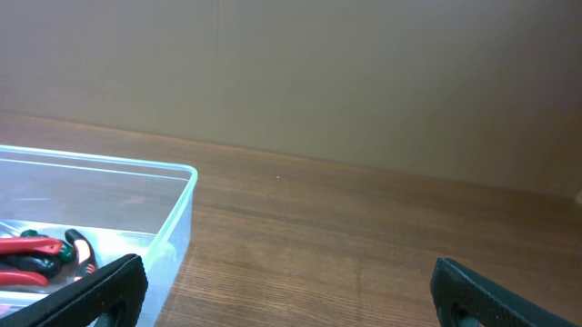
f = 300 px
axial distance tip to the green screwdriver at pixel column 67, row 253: 16 cm
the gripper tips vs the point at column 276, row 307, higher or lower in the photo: higher
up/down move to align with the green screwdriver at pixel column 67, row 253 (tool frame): 14 cm down
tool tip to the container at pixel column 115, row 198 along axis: 22 cm
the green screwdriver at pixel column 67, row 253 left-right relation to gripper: left
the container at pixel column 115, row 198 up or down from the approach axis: down
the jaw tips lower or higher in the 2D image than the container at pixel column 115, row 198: lower
